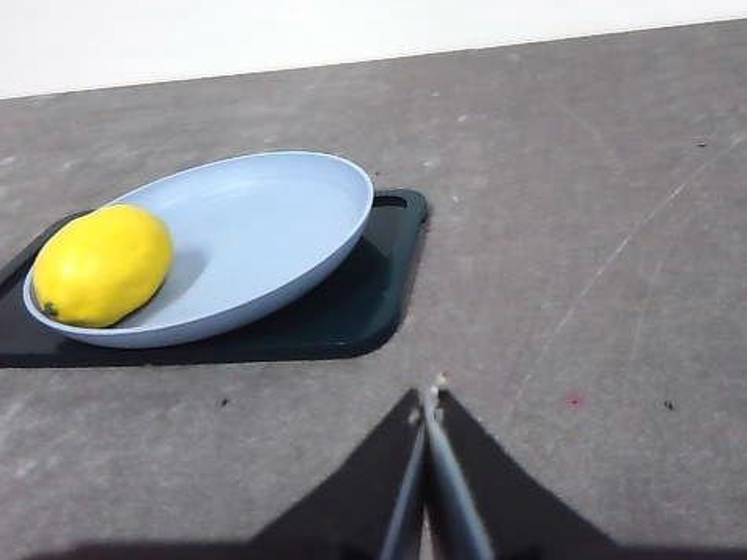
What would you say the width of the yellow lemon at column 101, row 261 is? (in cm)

7.5 cm

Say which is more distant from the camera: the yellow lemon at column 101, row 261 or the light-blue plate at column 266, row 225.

the light-blue plate

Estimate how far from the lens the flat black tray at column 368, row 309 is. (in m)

0.369 m

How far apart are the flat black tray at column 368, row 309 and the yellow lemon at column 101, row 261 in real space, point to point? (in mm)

135 mm

